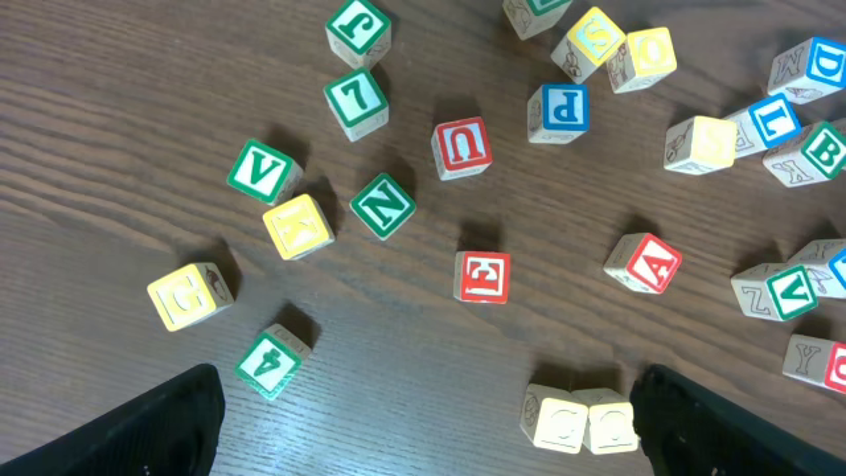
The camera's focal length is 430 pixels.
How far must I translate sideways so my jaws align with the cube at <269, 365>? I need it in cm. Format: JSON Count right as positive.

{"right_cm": -9.0}

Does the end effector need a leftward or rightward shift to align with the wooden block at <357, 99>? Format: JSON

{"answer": "left"}

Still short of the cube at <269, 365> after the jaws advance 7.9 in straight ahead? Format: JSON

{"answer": false}

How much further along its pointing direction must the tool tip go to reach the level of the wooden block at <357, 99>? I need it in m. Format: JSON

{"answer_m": 0.197}

